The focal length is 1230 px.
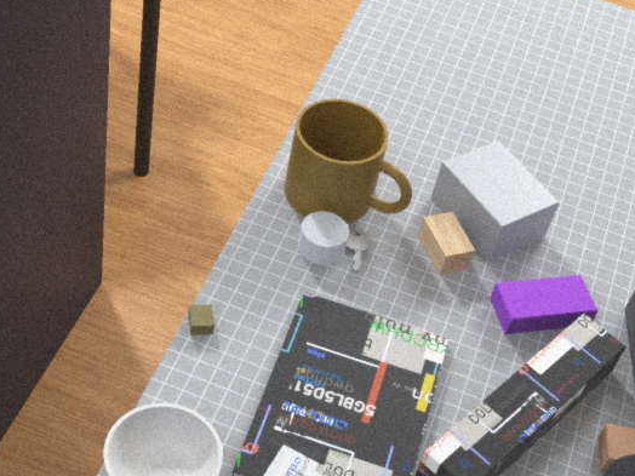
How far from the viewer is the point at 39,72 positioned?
4.821 feet

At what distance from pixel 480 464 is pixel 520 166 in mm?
313

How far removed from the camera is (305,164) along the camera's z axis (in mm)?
1039

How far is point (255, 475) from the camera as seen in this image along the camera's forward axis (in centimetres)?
88.8

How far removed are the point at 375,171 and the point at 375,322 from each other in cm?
13.6

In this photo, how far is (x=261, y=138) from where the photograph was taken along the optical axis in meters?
2.348

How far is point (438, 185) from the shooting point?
1104mm

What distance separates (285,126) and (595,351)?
146.2 cm

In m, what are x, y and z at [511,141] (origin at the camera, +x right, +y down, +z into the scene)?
(0.188, -0.094, 1.189)

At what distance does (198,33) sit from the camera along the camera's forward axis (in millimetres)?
2529

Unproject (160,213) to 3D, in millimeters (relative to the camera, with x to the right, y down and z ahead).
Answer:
(-280, -43, 2181)

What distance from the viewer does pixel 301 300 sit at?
100.3 cm

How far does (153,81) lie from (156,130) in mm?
258

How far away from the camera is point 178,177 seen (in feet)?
7.372

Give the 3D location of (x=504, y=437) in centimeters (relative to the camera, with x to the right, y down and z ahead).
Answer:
(13.9, 14.8, 91.1)

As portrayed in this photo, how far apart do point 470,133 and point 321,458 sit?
1.350 ft

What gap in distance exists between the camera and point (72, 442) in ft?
6.054

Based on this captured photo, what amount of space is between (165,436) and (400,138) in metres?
0.406
